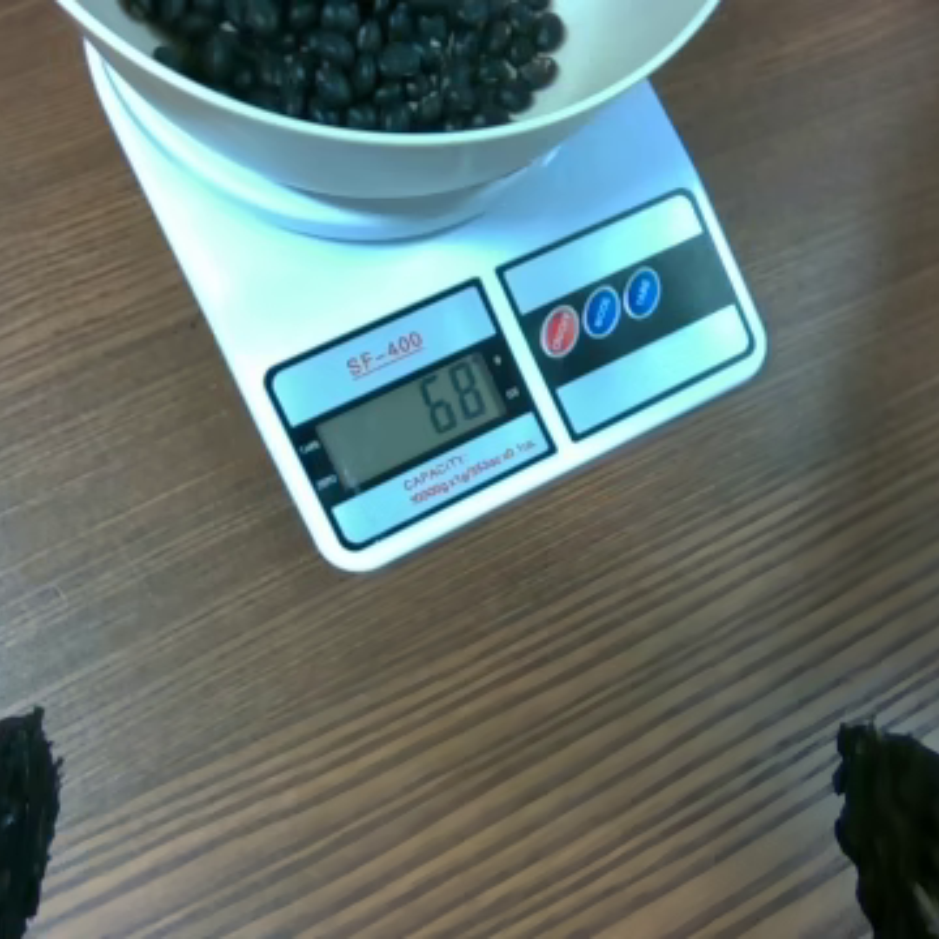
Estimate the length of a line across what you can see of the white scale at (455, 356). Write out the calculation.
Actual size ≈ 14.9 cm
Opposite edges: (209, 321), (658, 105)
Size in pixels = √((658 − 209)² + (321 − 105)²) = 498 px
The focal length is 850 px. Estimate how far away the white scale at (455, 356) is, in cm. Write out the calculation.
Distance from the camera = focal length × actual size ÷ size in pixels = 850 × 14.9 ÷ 498 = 25.4 cm
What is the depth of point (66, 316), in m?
0.244
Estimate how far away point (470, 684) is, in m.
0.253
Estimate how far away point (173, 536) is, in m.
0.243
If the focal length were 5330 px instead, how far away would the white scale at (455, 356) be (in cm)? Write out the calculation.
Distance from the camera = focal length × actual size ÷ size in pixels = 5330 × 14.9 ÷ 498 = 159.5 cm
